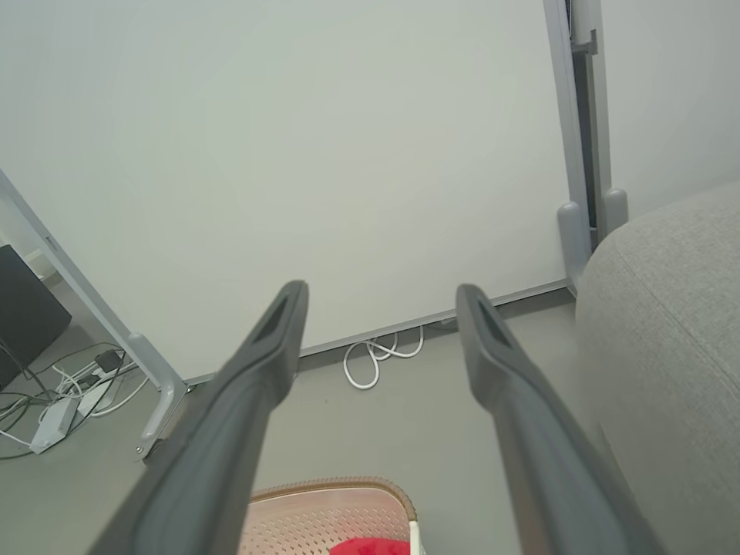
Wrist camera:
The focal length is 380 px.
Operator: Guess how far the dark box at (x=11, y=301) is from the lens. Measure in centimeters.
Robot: 159.6 cm
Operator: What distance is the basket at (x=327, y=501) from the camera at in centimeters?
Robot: 48.9 cm
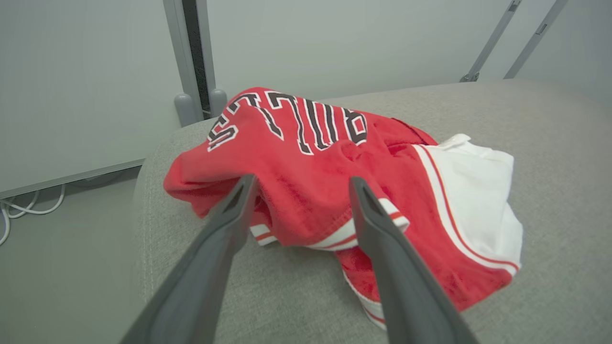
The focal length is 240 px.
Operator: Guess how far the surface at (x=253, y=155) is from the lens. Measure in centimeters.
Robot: 12.7 cm
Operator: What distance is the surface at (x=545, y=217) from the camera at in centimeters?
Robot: 21.3 cm
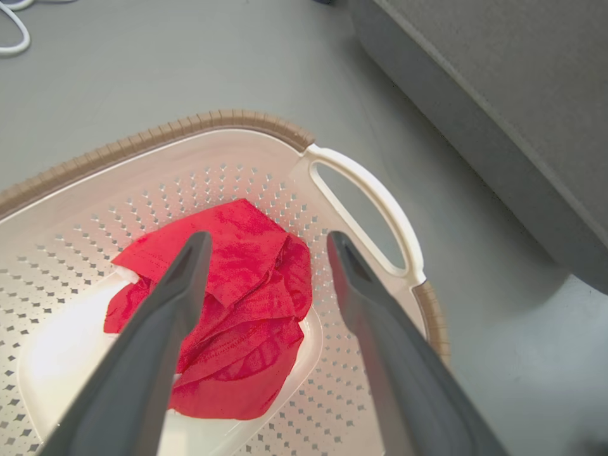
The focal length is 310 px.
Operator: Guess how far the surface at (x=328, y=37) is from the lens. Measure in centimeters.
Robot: 46.3 cm
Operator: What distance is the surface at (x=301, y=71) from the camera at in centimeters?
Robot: 42.7 cm
